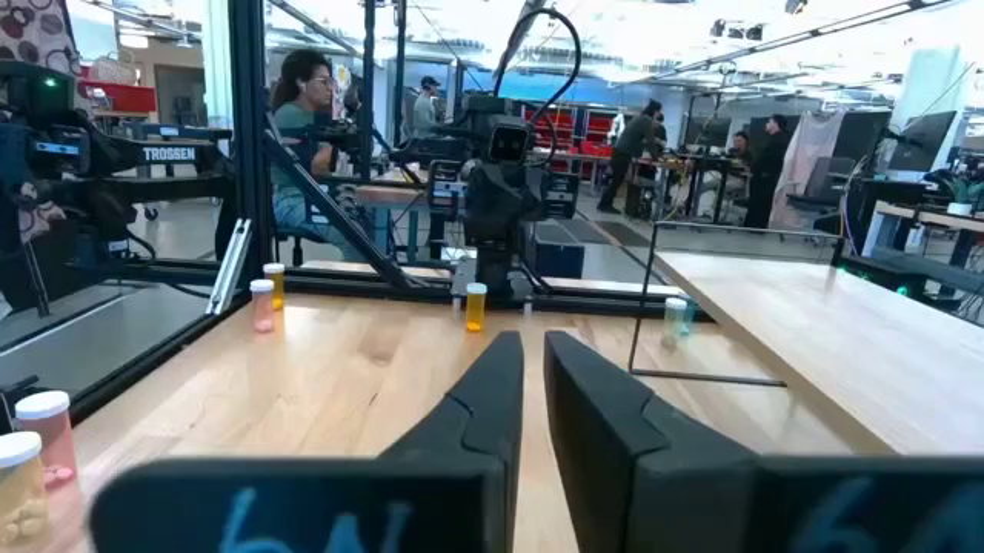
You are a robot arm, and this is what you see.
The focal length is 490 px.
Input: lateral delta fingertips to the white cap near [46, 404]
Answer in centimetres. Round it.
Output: 31 cm left
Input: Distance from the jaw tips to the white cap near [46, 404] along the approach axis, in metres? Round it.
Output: 0.18 m
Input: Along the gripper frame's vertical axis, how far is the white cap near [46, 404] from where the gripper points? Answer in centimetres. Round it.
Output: 14 cm down
